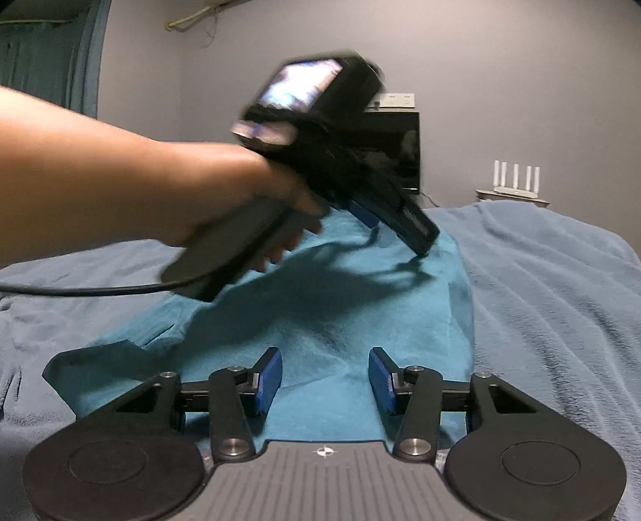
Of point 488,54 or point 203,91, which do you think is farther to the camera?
point 203,91

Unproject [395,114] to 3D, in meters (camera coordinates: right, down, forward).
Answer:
(0.405, -0.793, 1.536)

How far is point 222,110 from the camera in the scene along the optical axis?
2082 mm

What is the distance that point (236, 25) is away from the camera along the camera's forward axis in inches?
72.82

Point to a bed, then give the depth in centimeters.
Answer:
(563, 292), 35.1 centimeters

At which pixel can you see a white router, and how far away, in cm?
[515,180], 149.4 cm

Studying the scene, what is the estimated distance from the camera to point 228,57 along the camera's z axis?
194.7 centimetres

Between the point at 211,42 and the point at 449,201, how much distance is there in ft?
7.13

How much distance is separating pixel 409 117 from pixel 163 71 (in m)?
2.03

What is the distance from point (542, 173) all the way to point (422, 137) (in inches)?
29.40

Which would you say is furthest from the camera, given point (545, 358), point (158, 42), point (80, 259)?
point (158, 42)

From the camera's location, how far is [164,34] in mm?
1909

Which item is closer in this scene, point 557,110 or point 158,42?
point 557,110

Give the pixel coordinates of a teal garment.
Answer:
[363,317]

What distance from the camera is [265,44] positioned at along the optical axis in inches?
71.74

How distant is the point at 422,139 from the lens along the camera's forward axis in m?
1.65

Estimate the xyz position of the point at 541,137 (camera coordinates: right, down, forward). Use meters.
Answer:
(1.254, -0.717, 1.354)

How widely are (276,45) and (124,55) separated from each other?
120.5cm

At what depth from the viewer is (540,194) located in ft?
4.75

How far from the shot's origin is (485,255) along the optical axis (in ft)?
1.73
